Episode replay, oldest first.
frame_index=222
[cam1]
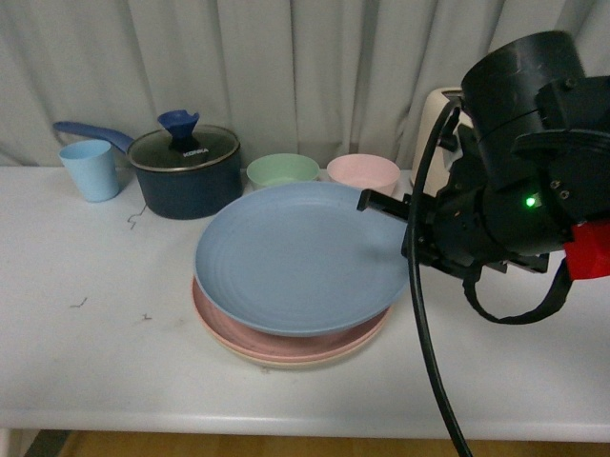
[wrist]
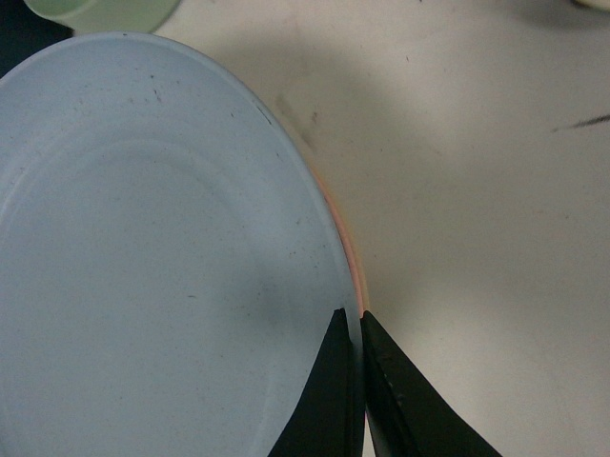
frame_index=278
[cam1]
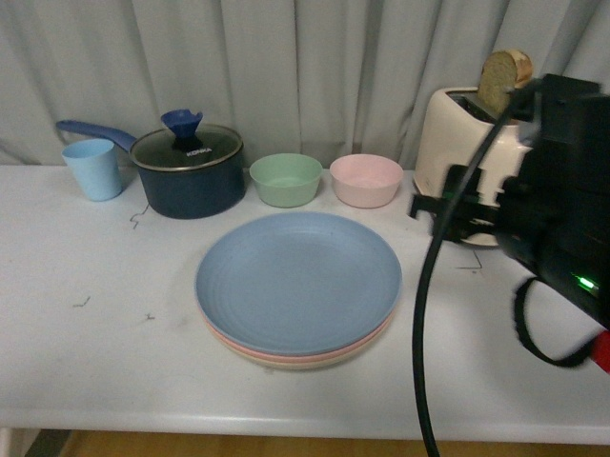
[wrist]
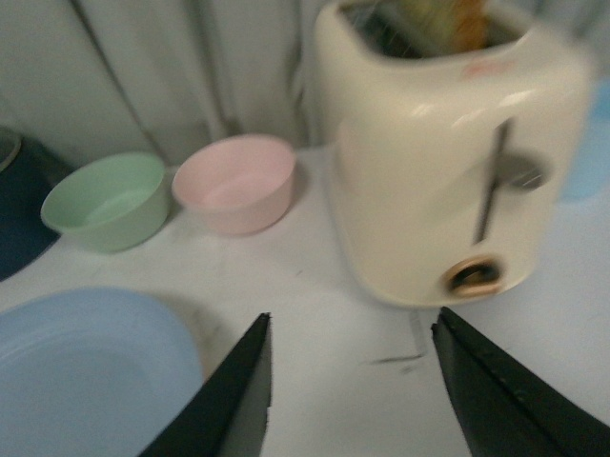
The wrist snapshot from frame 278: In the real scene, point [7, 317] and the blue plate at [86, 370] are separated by 8.3 cm, point to point.
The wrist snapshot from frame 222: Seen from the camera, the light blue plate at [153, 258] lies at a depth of 14.7 cm.
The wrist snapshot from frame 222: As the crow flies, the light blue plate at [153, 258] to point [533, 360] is 15.4 cm.
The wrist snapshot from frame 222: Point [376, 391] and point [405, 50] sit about 16.7 cm from each other.
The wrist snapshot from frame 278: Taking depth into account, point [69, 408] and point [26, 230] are 19.5 cm apart.
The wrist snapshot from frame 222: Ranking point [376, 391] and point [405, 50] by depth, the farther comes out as point [405, 50].
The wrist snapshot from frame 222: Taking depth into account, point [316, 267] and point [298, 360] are 3.2 cm apart.
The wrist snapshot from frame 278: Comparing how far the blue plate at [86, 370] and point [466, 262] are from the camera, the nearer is point [466, 262].
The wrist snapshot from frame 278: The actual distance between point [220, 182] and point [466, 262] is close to 27.0 cm.
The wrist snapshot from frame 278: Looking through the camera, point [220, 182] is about 40.6 cm away.
